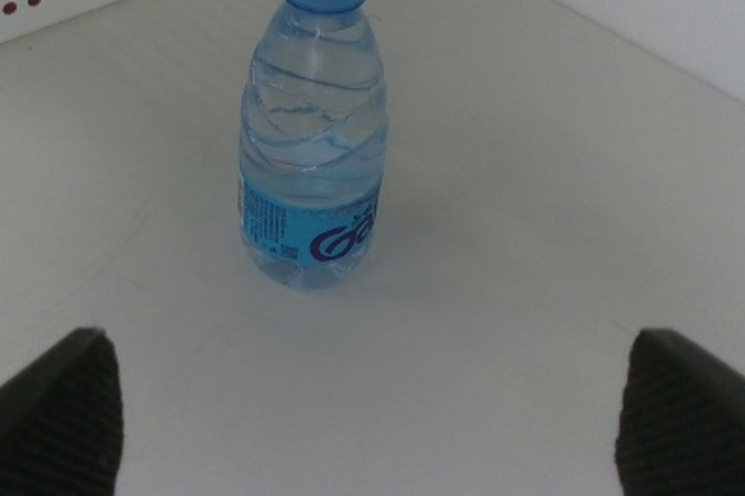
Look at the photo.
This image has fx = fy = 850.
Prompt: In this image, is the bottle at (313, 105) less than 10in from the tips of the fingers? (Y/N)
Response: Y

